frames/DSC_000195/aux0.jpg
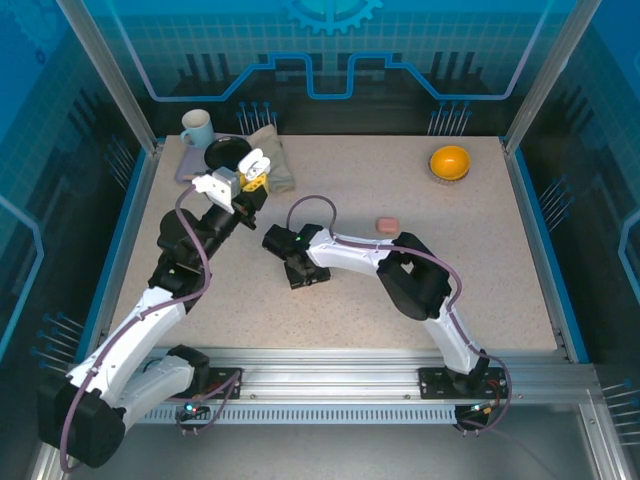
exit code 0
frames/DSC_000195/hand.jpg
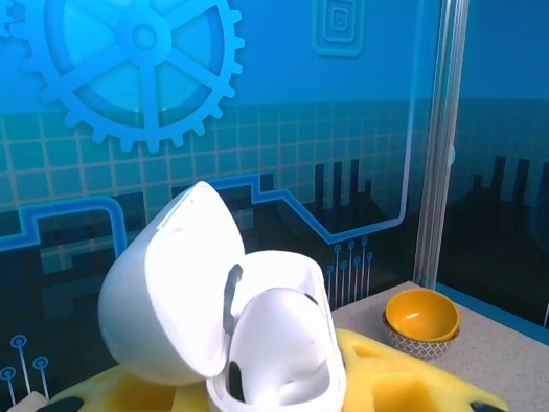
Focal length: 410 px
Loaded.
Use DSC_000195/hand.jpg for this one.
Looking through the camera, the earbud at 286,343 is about 0.06 m away.
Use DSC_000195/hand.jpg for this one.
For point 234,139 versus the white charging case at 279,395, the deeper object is point 234,139.
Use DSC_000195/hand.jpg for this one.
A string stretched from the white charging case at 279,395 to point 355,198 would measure 0.74 m.
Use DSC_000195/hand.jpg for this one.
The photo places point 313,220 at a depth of 0.74 m.
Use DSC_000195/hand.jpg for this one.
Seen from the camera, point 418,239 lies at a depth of 0.93 m.
